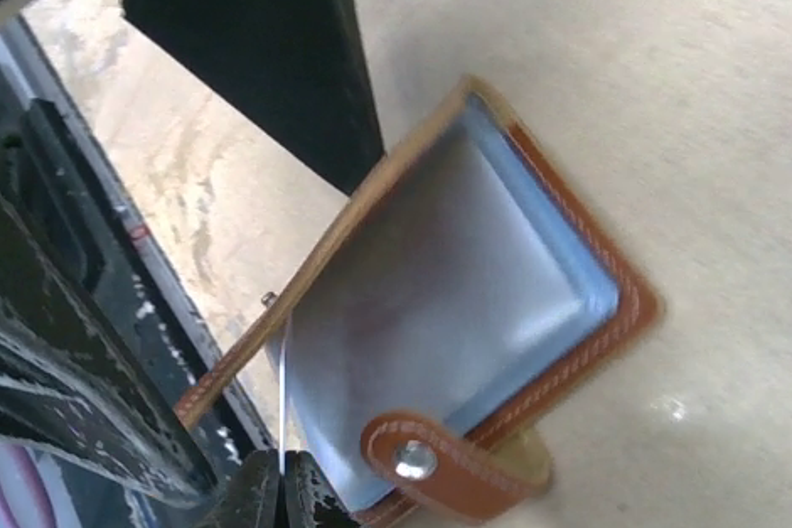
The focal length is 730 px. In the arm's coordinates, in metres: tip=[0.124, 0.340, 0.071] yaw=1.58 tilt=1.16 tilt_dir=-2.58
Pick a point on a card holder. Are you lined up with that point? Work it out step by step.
Card holder: at (465, 297)
Where the gripper would land if lowered straight down: (390, 464)
Gap right in the image ≈ 0.004 m
Gap up in the image ≈ 0.040 m
Image right, in the arm's axes = (cos(yaw), sin(yaw)) = (cos(1.58), sin(1.58)) = (-0.009, 1.000)
Image up, in the arm's axes = (-sin(yaw), cos(yaw)) = (-1.000, -0.009)
Move = gap right * image right + gap up * image up = 0.004 * (-0.009, 1.000) + 0.040 * (-1.000, -0.009) = (-0.040, 0.004) m
Target = tip + move = (0.124, 0.340) + (-0.040, 0.004) = (0.084, 0.344) m
Length of the move = sqrt((-0.040)^2 + 0.004^2) = 0.040 m
Lined up (within 0.02 m)? 0.040 >= 0.02, so no
